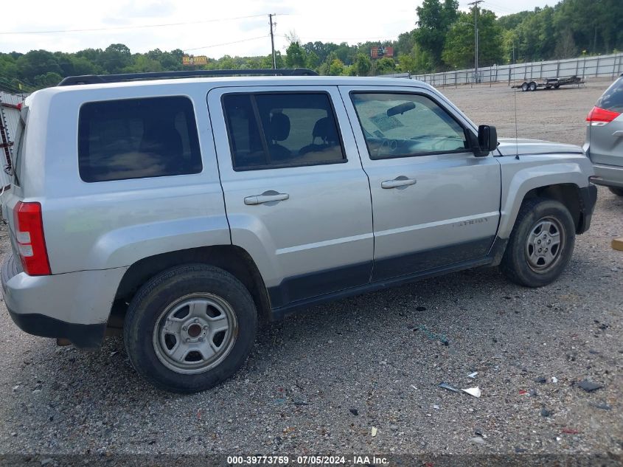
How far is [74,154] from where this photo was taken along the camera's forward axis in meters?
2.99

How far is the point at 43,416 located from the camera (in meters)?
3.26

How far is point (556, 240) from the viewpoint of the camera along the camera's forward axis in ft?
15.9

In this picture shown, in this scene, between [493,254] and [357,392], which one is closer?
[357,392]

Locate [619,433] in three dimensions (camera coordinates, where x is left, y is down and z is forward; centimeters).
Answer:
(-166, 108, 281)

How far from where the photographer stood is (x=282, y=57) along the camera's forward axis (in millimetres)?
67938

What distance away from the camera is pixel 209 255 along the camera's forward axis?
137 inches

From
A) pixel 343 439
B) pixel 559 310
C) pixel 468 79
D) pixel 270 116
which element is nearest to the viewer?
pixel 343 439

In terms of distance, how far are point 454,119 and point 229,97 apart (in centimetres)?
194

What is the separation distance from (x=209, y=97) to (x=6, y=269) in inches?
67.9

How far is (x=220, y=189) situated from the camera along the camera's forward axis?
3291 mm

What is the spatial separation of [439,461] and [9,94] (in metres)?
11.9

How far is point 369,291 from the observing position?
4027mm

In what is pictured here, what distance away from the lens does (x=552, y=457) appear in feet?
8.71

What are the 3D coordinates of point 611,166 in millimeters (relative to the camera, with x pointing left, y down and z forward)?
(-3863, -864, 6715)

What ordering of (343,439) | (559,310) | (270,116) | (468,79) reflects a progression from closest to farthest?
(343,439) < (270,116) < (559,310) < (468,79)

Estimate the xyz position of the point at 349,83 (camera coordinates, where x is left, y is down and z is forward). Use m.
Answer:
(-0.29, -1.14, 3.96)

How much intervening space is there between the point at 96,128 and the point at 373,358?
2.39 m

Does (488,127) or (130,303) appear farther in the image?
(488,127)

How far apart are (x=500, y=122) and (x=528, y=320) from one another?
643 inches

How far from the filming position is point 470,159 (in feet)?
14.0

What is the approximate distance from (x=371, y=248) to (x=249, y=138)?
3.97 ft

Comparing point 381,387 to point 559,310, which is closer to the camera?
point 381,387
